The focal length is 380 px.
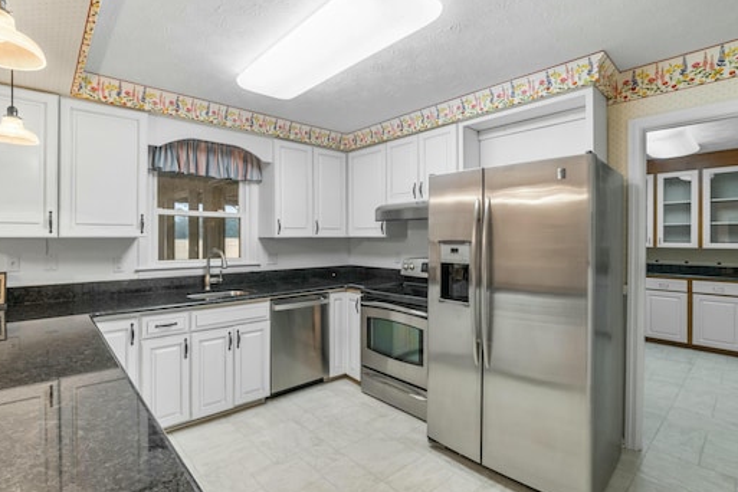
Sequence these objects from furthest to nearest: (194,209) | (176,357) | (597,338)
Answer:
(194,209) > (176,357) > (597,338)

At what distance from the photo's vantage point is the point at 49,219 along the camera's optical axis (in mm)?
2276

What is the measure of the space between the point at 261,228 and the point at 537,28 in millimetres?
2734

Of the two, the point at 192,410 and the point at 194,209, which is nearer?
the point at 192,410

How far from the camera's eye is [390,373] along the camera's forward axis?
10.2 feet

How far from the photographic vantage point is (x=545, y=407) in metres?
2.04

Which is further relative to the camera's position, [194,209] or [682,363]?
[682,363]

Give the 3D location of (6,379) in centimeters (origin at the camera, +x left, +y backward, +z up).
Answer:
(114, -114, -41)

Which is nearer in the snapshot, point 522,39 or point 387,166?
point 522,39

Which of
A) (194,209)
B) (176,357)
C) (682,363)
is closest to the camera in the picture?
(176,357)

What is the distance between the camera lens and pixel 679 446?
2.66 metres

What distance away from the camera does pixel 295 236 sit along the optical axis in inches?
144

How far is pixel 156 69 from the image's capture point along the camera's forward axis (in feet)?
7.81

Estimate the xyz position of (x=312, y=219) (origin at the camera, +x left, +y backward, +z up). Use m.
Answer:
(0.57, -3.77, 0.27)

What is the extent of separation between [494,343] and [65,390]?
1.94 metres

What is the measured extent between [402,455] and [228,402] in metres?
1.33

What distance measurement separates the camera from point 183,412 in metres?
2.64

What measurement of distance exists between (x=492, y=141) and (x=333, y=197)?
1.63m

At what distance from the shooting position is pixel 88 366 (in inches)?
50.2

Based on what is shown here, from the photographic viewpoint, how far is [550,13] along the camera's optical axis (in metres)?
1.90

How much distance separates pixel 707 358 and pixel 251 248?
512cm

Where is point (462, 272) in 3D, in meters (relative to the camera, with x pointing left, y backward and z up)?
(-0.58, -2.44, -0.16)

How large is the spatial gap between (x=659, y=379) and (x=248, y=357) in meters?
3.85
